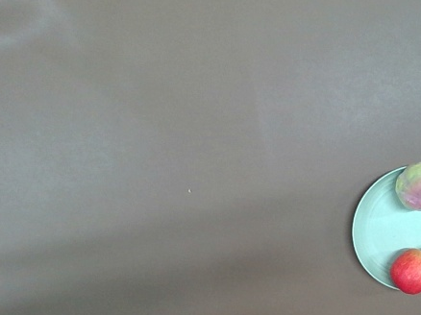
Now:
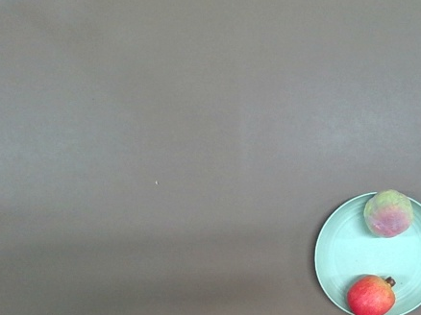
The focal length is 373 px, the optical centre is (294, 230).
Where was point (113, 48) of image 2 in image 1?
[127, 67]
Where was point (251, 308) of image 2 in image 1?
[298, 296]
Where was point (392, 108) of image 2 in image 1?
[410, 77]
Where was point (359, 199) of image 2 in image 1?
[389, 175]
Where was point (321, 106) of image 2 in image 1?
[337, 88]
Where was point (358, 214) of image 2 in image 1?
[389, 191]
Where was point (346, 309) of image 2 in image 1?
[390, 285]
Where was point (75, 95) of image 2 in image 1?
[100, 119]
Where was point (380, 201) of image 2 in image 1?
[410, 175]
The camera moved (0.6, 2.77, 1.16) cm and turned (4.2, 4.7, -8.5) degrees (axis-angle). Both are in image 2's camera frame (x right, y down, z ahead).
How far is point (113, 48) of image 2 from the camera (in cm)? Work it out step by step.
Match in image 1: (127, 67)
Lens distortion: small
With the camera's turn undone = (127, 67) rotated by (-4.2, -4.7, 8.5) degrees = (120, 68)
Disparity in y = 68 - 48 = 20 px
Pixels from centre = 68 - 230 = -162 px
Depth = (focal length * move down - pixels from centre * move ahead) / disparity = (373 * 2.77 - (-162) * 1.16) / 20 = (1033.21 - (-187.92)) / 20 = 1221.13 / 20 = 61.1 cm
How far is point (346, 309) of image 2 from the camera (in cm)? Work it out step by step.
Match in image 1: (390, 285)
Lens distortion: small
With the camera's turn undone = (390, 285) rotated by (-4.2, -4.7, 8.5) degrees = (348, 323)
Disparity in y = 323 - 309 = 14 px
Pixels from centre = 323 - 230 = 93 px
Depth = (focal length * move down - pixels from centre * move ahead) / disparity = (373 * 2.77 - 93 * 1.16) / 14 = (1033.21 - 107.88) / 14 = 925.33 / 14 = 66.1 cm
